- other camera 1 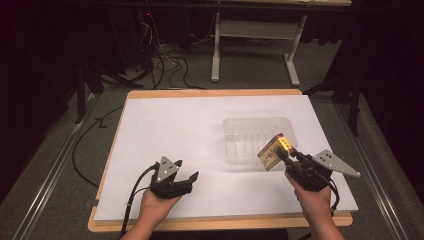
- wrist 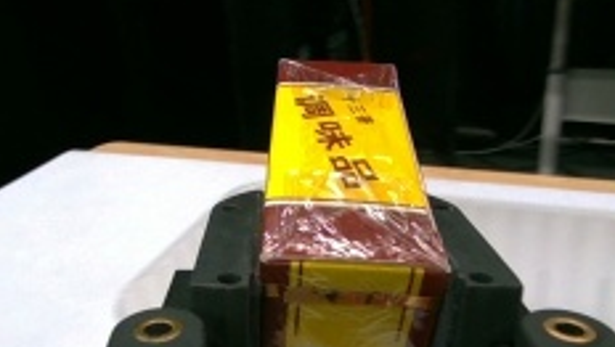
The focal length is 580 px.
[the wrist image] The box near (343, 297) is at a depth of 7.8 cm.
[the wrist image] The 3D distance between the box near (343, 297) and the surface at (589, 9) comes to 181.2 cm.
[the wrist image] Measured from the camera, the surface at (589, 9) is 165.2 cm away.
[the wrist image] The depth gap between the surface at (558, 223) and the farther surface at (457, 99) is 145.3 cm.
